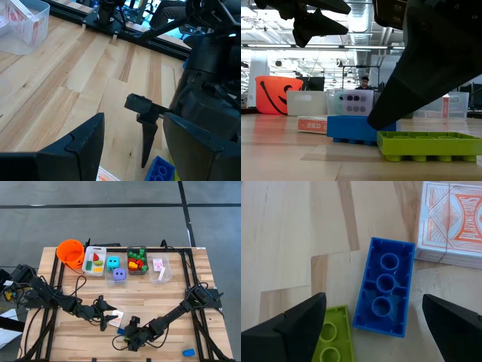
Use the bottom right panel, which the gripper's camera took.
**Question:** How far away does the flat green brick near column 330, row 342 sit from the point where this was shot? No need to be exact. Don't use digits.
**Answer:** eleven centimetres

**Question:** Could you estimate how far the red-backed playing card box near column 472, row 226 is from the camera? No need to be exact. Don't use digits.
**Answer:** twelve centimetres

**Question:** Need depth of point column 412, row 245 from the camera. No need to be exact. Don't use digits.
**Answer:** twelve centimetres

